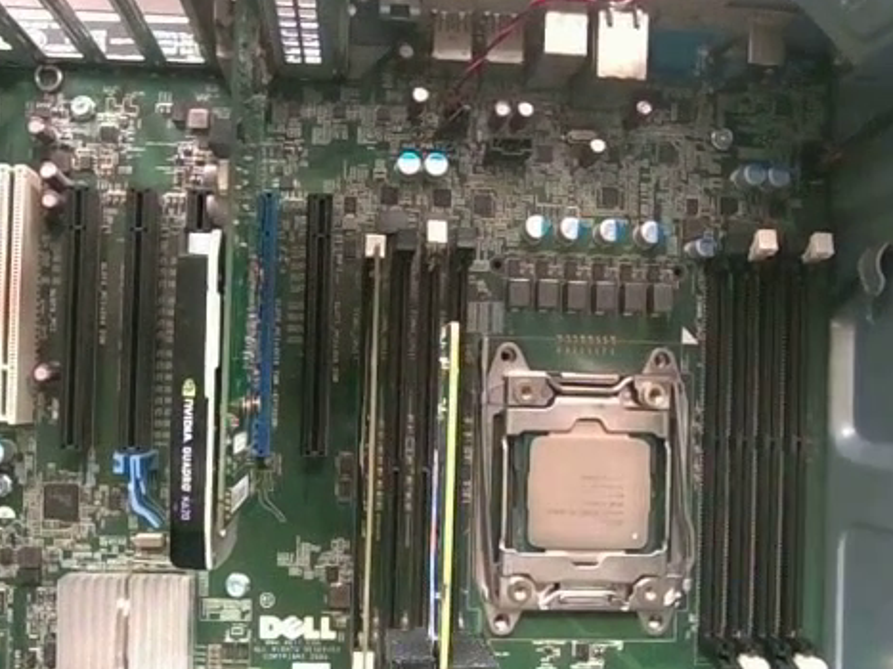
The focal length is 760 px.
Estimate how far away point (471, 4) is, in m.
0.248
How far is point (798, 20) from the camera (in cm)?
25.2
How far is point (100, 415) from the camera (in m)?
0.262
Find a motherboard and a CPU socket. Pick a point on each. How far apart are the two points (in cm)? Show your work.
Motherboard: pixel (318, 369), depth: about 26.4 cm
CPU socket: pixel (586, 528), depth: about 26.4 cm
Offset in the image plane: about 10.8 cm
Depth offset = 26.4 - 26.4 = 0.0 cm
Straight-line distance = sqrt(offset in the image plane^2 + depth offset^2) = sqrt(10.8^2 + 0.0^2) = 10.8 cm
